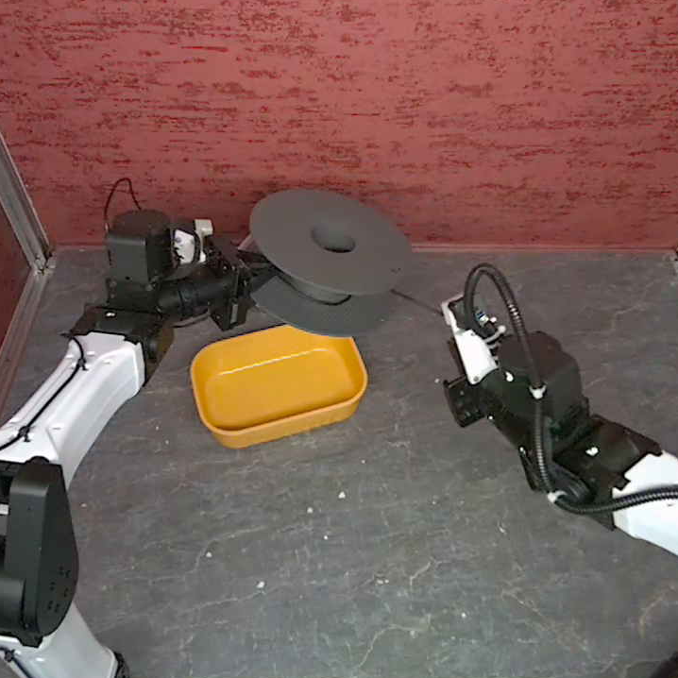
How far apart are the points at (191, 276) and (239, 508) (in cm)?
35.9
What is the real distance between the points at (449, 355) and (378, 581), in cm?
38.4
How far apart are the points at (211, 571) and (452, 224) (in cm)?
70.4
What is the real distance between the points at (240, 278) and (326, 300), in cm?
10.9
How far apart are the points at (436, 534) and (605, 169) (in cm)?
65.6
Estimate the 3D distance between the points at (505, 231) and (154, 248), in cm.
73.8
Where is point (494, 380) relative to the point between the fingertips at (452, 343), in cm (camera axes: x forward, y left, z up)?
-11.5, -2.3, -3.4
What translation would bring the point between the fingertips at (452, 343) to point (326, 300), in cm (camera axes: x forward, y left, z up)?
-0.6, 15.2, 5.1
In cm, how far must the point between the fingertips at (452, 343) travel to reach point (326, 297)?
16.1
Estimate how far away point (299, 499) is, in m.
0.943
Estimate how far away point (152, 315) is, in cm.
67.7
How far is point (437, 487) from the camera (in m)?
0.958
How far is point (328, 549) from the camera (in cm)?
90.2
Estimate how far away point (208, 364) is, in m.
1.022
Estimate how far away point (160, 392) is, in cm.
105.9
